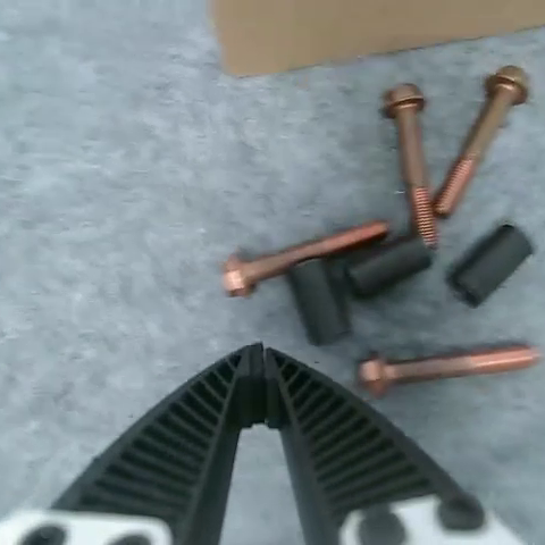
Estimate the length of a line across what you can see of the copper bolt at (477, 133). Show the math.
Actual size ≈ 7.0 cm
Endpoints: (435, 198), (520, 68)
Size in pixels = √((520 - 435)² + (198 - 68)²) = 155 px
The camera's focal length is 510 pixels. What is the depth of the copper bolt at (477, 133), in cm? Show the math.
Depth = focal length × actual size / size in pixels = 510 × 7.0 / 155 = 23.0 cm
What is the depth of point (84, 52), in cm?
25.4
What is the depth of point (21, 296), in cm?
22.7
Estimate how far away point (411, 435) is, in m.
0.215
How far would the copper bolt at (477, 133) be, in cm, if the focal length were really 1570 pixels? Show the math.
Depth = focal length × actual size / size in pixels = 1570 × 7.0 / 155 = 70.9 cm
